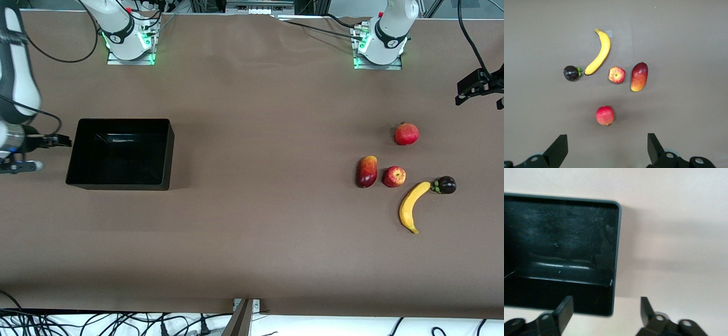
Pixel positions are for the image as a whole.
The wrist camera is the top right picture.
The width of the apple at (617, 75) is 0.062 m.
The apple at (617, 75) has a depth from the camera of 0.521 m.
